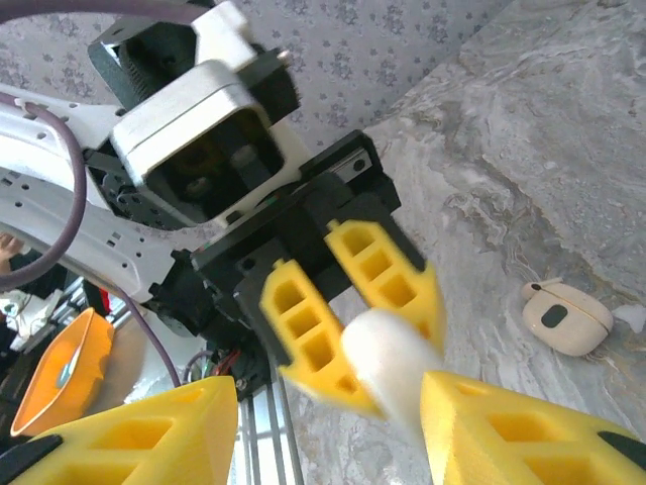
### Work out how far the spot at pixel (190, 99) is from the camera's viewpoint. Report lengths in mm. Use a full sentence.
In this image, the depth of the spot at pixel (190, 99) is roughly 113 millimeters.

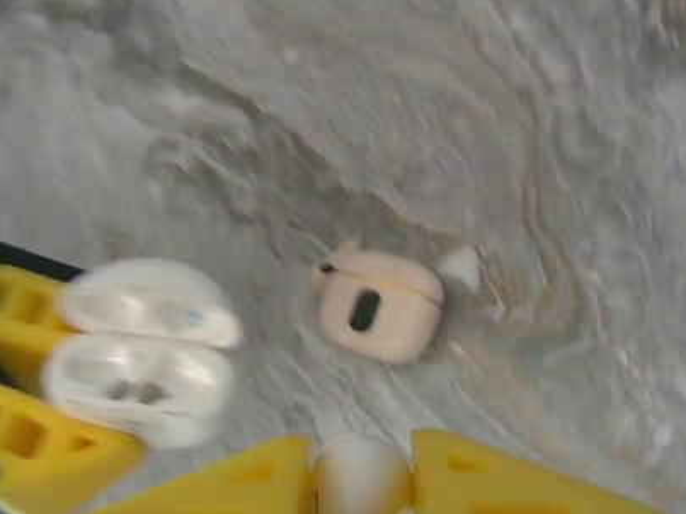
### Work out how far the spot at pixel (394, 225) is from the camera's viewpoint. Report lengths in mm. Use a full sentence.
In this image, the depth of the spot at pixel (394, 225) is roughly 323 millimeters.

